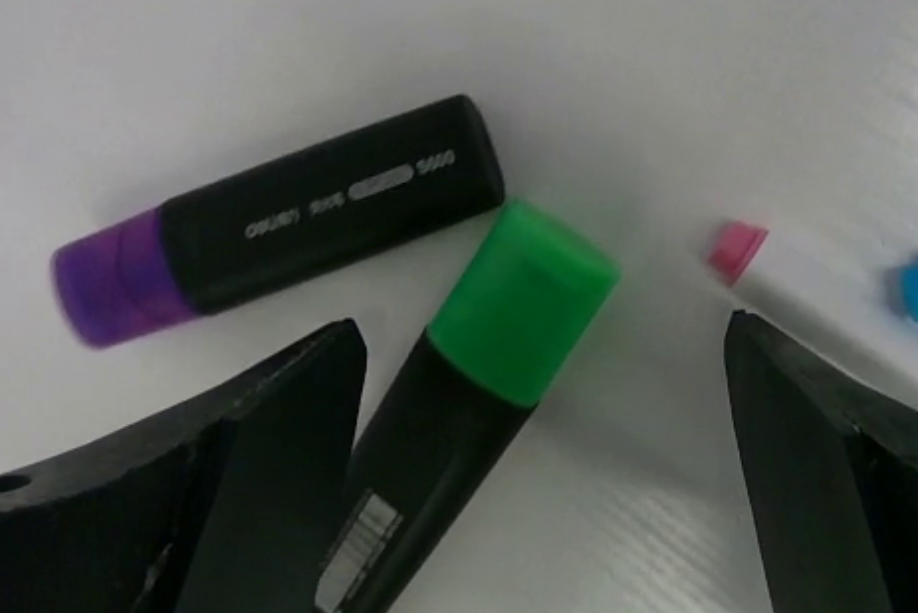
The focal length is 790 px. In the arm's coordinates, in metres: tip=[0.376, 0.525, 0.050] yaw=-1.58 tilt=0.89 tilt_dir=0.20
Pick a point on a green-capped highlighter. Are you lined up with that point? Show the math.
Green-capped highlighter: at (459, 415)
Where the gripper would land, going straight down: (543, 333)
Gap right in the picture ≈ -0.017 m
Gap up in the picture ≈ -0.016 m
Picture right, in the arm's axes = (cos(yaw), sin(yaw)) = (cos(-1.58), sin(-1.58)) = (-0.009, -1.000)
Picture up, in the arm's axes = (-sin(yaw), cos(yaw)) = (1.000, -0.009)
Move = gap right · picture right + gap up · picture up = -0.017 · (-0.009, -1.000) + (-0.016) · (1.000, -0.009) = (-0.016, 0.017) m
Target = tip + move = (0.376, 0.525) + (-0.016, 0.017) = (0.360, 0.542) m
Distance to move = √((-0.016)² + 0.017²) = 0.023 m
Lined up (within 0.02 m)? 0.023 ≥ 0.02, so no
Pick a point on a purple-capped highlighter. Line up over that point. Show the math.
Purple-capped highlighter: at (312, 225)
Where the gripper would land, going straight down: (543, 333)
Gap right in the picture ≈ -0.047 m
Gap up in the picture ≈ 0.022 m
Picture right, in the arm's axes = (cos(yaw), sin(yaw)) = (cos(-1.58), sin(-1.58)) = (-0.009, -1.000)
Picture up, in the arm's axes = (-sin(yaw), cos(yaw)) = (1.000, -0.009)
Move = gap right · picture right + gap up · picture up = -0.047 · (-0.009, -1.000) + 0.022 · (1.000, -0.009) = (0.022, 0.047) m
Target = tip + move = (0.376, 0.525) + (0.022, 0.047) = (0.398, 0.572) m
Distance to move = √(0.022² + 0.047²) = 0.052 m
Lined up to begin with (within 0.02 m)? 0.052 ≥ 0.02, so no
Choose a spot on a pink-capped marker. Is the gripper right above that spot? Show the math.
Pink-capped marker: at (786, 282)
Where the gripper would land, going straight down: (543, 333)
Gap right in the picture ≈ 0.045 m
Gap up in the picture ≈ 0.010 m
Picture right, in the arm's axes = (cos(yaw), sin(yaw)) = (cos(-1.58), sin(-1.58)) = (-0.009, -1.000)
Picture up, in the arm's axes = (-sin(yaw), cos(yaw)) = (1.000, -0.009)
Move = gap right · picture right + gap up · picture up = 0.045 · (-0.009, -1.000) + 0.010 · (1.000, -0.009) = (0.010, -0.045) m
Target = tip + move = (0.376, 0.525) + (0.010, -0.045) = (0.386, 0.480) m
Distance to move = √(0.010² + (-0.045)²) = 0.046 m
Lined up (within 0.02 m)? 0.046 ≥ 0.02, so no
